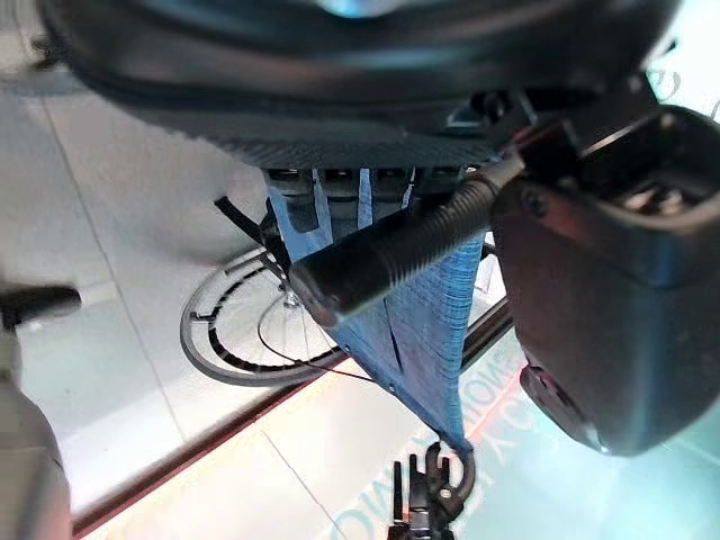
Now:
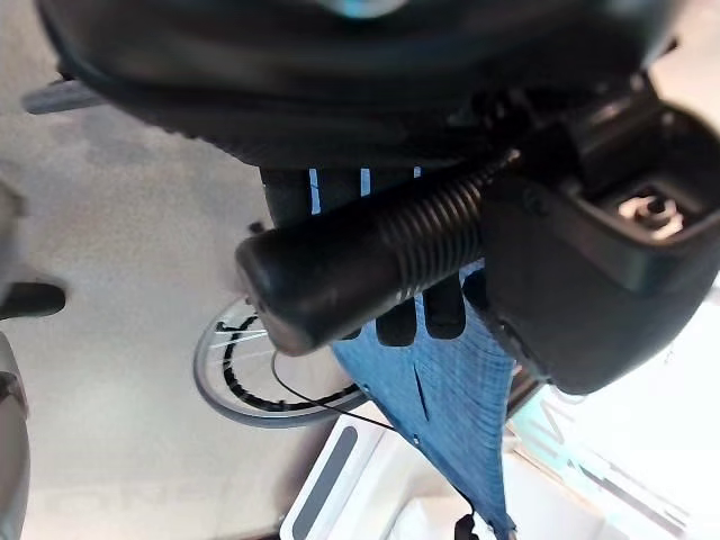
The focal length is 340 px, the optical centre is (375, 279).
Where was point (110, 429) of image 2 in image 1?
[107, 400]
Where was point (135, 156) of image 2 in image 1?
[96, 138]
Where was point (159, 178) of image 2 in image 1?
[122, 158]
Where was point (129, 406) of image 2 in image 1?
[122, 379]
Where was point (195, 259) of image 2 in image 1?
[169, 236]
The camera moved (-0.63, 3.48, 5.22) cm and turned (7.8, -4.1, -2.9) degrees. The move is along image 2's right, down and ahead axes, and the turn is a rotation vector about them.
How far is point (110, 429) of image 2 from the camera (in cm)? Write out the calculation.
Same point in image 1: (107, 400)
Lens distortion: small
Without the rotation = (107, 400) rotated by (-7.8, 4.1, 2.9) degrees = (124, 433)
Disparity in x = 124 − 110 = 14 px
Pixels from centre = 124 − 375 = -251 px
Depth = (focal length × move right − pixels from centre × move ahead) / disparity = (340 × (-0.63) − (-251) × 5.22) / 14 = (-214.2 − (-1310.22)) / 14 = 1096.02 / 14 = 78.3 cm
